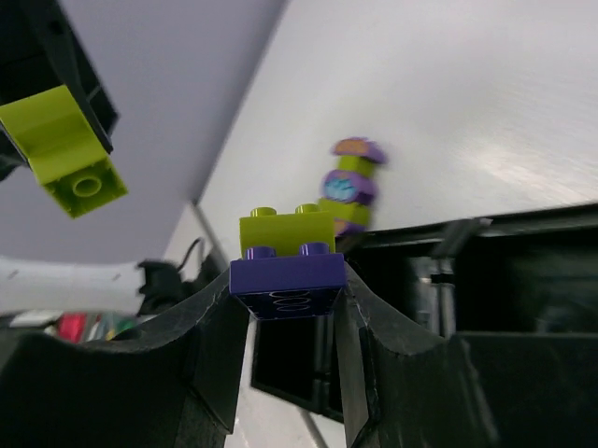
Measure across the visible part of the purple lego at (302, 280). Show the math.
Real size ≈ 3.3 cm
Endpoints: (229, 286), (344, 277)
Apparent size = √((344 - 229)² + (286 - 277)²) = 115 px
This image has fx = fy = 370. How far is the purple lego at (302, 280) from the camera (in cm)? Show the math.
Distance from the camera = focal length · real size / apparent size = 370 · 3.3 / 115 = 10.6 cm
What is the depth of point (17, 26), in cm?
21.9
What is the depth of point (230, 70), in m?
0.76
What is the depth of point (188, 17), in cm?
67.4
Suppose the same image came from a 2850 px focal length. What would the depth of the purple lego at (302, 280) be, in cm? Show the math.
Distance from the camera = focal length · real size / apparent size = 2850 · 3.3 / 115 = 81.8 cm
